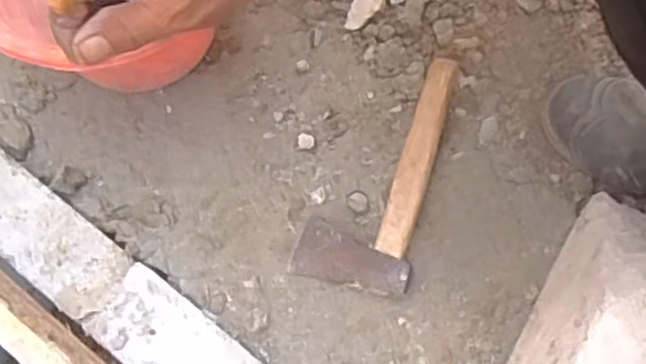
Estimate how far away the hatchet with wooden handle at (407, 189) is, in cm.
64.3
